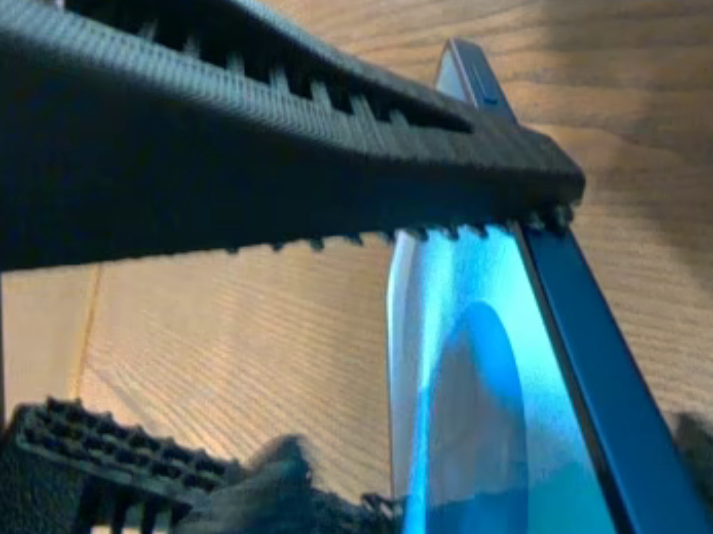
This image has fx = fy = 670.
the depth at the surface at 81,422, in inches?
Roughly 5.5 in.
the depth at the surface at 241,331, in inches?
Roughly 17.2 in.
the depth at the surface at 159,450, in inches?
Roughly 5.5 in.
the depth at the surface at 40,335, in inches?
Roughly 29.7 in.
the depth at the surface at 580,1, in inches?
Roughly 9.0 in.
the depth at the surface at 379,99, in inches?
Roughly 3.1 in.
